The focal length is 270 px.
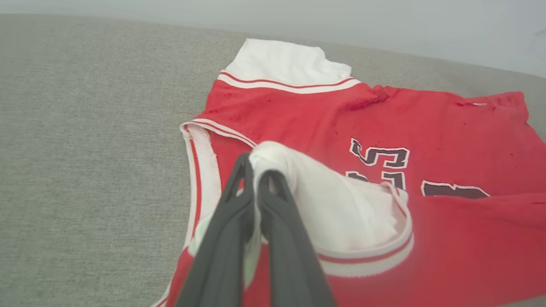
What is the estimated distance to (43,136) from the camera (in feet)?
0.734

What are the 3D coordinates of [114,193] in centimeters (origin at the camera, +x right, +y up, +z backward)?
(-12.2, -3.1, -20.5)

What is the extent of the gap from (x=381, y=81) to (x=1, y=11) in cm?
71.6

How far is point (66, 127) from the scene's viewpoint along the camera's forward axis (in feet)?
0.763

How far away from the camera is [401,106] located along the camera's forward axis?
0.320 meters

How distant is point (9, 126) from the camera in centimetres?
22.4

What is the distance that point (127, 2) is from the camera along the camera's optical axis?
0.491 m

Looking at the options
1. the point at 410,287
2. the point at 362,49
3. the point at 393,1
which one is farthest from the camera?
the point at 393,1

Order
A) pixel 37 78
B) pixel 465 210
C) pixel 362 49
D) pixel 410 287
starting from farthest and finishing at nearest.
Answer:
pixel 362 49, pixel 37 78, pixel 465 210, pixel 410 287

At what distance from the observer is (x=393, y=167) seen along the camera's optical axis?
0.867 ft

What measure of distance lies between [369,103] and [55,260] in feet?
1.023

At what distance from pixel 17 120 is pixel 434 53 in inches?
30.48

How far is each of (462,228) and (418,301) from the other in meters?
0.073

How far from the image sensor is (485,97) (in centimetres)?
36.4

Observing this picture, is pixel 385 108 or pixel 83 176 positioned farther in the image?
pixel 385 108

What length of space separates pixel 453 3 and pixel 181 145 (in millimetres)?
631

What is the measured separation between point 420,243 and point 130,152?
0.249 metres

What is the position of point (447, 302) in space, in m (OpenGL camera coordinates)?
(0.133, -0.114, -0.207)

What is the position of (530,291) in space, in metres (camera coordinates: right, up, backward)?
(0.218, -0.118, -0.224)

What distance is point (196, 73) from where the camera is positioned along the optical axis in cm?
30.4

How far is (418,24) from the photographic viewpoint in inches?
22.67

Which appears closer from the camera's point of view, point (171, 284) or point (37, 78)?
point (171, 284)

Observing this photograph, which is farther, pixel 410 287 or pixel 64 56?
pixel 64 56
